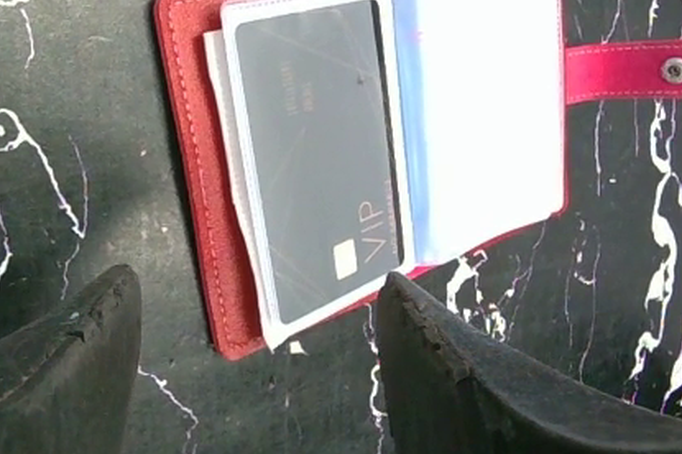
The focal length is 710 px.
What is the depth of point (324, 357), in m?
0.23
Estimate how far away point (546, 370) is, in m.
0.09
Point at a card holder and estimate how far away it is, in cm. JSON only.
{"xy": [615, 69], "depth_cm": 26.4}
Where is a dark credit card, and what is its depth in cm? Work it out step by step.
Pixel: (311, 63)
Edges: (303, 12), (343, 297)
Size in pixels = √((343 − 303)² + (297 − 12)²) = 288 px
Physical size ≈ 8.5 cm
Distance from the camera = focal length × physical size ÷ size in pixels = 710 × 8.5 ÷ 288 = 21.0 cm
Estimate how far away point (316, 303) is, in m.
0.21
